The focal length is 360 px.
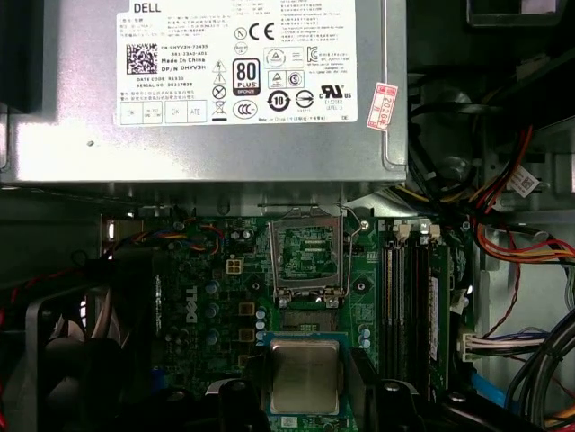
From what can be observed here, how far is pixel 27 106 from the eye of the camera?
0.114 m

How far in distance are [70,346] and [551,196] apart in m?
0.315

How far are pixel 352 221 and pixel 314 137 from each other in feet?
0.489

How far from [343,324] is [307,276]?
0.141ft

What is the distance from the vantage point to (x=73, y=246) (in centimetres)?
18.4

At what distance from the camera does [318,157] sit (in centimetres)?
11.4

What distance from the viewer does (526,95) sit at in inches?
8.66

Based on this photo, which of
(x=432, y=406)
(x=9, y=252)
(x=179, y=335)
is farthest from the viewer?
(x=179, y=335)

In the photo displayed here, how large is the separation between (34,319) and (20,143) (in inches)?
2.25

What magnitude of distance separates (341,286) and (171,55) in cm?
18.5

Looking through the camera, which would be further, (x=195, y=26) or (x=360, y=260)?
(x=360, y=260)

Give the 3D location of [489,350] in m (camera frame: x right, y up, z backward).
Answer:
(0.125, -0.080, -0.217)

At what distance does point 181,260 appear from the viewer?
0.256 meters

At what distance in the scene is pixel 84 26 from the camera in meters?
0.115

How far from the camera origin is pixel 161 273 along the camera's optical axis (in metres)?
0.254

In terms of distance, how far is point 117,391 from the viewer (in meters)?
0.166

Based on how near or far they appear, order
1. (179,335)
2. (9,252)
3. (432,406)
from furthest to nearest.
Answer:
(179,335) > (9,252) > (432,406)

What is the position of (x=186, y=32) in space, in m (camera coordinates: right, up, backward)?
(-0.033, 0.061, -0.114)

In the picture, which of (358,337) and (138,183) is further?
(358,337)

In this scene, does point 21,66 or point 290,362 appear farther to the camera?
point 290,362

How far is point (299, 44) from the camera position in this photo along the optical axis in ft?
0.373

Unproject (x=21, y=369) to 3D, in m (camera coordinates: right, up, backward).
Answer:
(-0.087, -0.049, -0.115)

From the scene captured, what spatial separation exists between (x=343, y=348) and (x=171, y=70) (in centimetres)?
13.0
